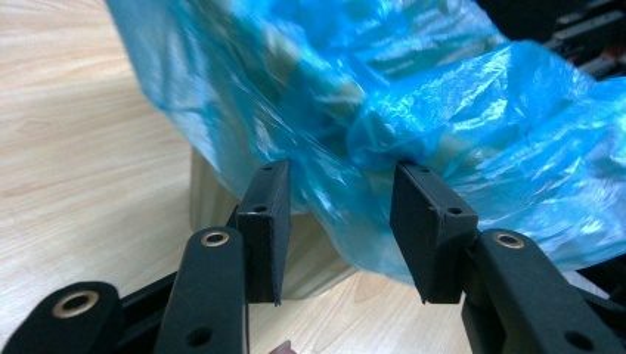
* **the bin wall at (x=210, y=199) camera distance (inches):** 8.3
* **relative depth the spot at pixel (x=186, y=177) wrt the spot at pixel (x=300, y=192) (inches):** 6.3
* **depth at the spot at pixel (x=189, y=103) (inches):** 5.5
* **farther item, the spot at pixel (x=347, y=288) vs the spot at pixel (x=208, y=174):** spot at pixel (x=347, y=288)
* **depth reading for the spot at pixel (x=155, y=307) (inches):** 2.6
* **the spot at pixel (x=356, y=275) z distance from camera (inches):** 11.5
